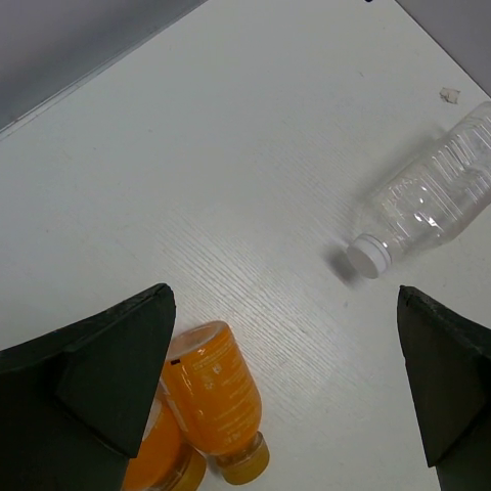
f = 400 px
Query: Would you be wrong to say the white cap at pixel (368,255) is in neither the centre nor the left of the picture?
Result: no
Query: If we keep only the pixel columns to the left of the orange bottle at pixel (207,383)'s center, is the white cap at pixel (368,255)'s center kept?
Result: no
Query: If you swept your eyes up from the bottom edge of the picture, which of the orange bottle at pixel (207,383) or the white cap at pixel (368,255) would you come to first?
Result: the orange bottle
